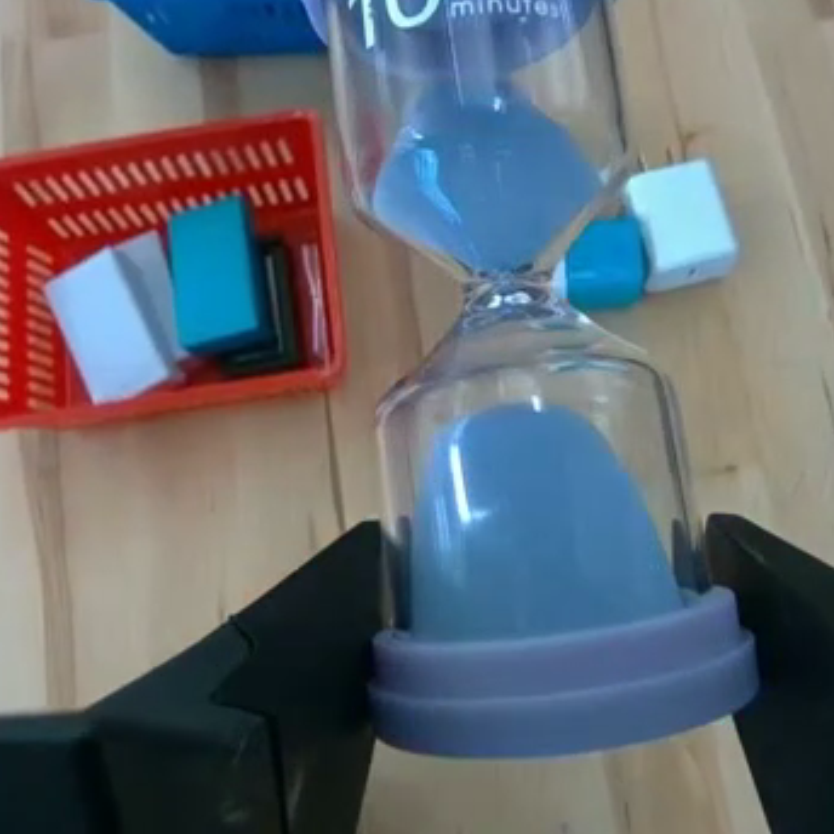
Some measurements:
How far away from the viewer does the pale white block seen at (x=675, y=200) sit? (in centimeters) Close to 32 cm.
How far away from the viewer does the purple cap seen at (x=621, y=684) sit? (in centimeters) Close to 7 cm.
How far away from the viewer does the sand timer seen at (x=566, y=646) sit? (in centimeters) Close to 7 cm.
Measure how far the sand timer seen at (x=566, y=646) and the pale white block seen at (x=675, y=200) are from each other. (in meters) Around 0.28 m, point to point.
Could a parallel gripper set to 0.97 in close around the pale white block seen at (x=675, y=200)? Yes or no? No
